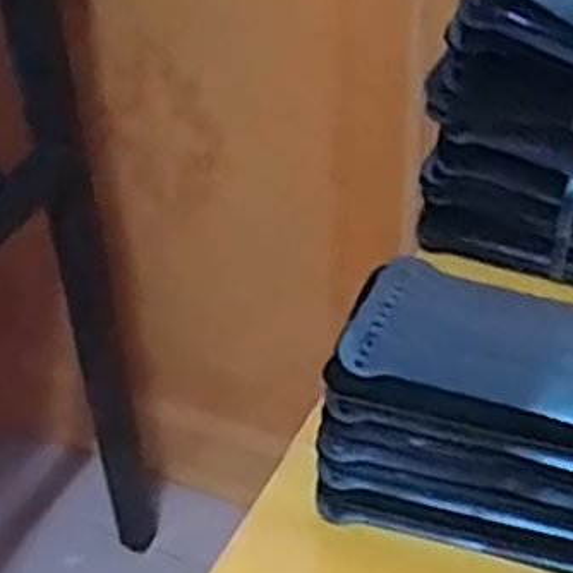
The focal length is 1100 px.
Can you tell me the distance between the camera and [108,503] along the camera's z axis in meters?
1.181

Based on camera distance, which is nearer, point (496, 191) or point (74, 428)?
point (496, 191)

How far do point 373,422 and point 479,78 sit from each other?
0.256 meters

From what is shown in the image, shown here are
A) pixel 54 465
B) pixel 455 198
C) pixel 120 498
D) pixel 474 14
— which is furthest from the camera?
pixel 54 465

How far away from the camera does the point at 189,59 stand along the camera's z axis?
96.7 centimetres

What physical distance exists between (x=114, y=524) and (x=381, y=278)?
705 mm

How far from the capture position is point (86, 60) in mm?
940

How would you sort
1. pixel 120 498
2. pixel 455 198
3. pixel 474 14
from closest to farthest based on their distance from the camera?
pixel 474 14 < pixel 455 198 < pixel 120 498

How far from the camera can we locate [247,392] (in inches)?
47.68

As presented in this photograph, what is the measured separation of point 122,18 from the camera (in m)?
0.936

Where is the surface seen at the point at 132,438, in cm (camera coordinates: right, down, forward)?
(-16.4, 16.2, 116.8)

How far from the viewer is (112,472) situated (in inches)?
46.05

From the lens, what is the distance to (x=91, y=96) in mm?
952

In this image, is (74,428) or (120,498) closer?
(120,498)

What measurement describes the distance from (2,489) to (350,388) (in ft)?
2.895

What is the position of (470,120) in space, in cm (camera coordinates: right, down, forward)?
(11.5, -10.2, 70.4)

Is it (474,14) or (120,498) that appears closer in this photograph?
(474,14)

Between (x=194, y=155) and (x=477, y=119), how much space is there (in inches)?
14.13

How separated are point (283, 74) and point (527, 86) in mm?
361

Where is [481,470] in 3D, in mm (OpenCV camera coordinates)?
(97, 92, 542)

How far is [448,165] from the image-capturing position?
2.388 ft

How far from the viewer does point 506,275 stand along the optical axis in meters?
0.752

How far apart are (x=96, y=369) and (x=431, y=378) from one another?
62.4cm
